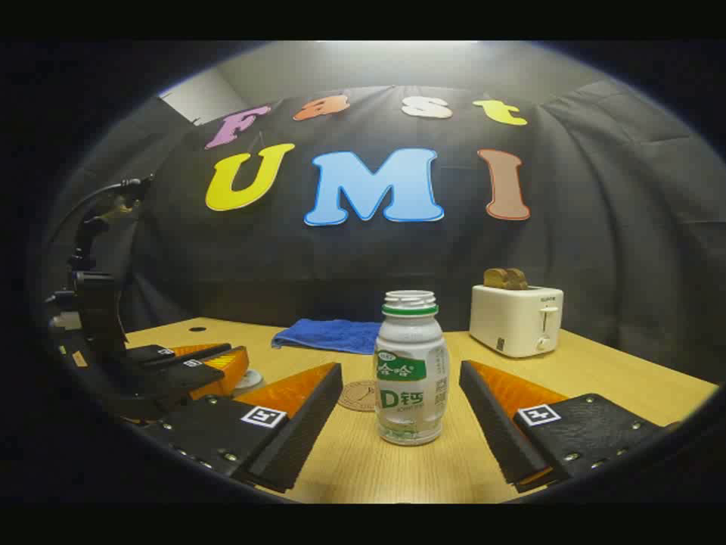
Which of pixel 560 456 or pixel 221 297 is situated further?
pixel 221 297

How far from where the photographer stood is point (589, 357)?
27.9 centimetres

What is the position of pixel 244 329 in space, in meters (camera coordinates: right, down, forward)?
(-0.333, 0.168, 0.619)

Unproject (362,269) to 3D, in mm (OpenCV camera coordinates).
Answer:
(-1, -9, 624)

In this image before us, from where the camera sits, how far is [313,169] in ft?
2.126

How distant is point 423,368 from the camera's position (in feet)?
0.508

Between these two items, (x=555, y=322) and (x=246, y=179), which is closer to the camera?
(x=555, y=322)

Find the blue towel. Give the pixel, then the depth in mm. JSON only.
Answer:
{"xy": [328, 336], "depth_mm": 505}

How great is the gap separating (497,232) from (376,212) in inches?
12.30

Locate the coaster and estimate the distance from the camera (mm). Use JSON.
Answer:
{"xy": [359, 395], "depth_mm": 266}

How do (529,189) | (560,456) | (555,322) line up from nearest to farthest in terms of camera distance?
1. (560,456)
2. (555,322)
3. (529,189)

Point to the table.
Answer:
(617, 383)

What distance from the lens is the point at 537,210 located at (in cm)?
54.4

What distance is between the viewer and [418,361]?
0.156 metres

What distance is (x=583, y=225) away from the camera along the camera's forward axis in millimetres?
515

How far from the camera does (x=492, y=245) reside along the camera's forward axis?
0.566 meters

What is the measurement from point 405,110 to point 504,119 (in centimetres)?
32.1

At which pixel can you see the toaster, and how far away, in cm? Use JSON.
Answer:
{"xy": [516, 319], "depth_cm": 33.9}

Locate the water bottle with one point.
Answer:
(410, 369)

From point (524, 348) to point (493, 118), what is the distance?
2.507 feet

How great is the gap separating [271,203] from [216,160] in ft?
1.156

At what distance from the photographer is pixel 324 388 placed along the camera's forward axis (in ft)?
0.364
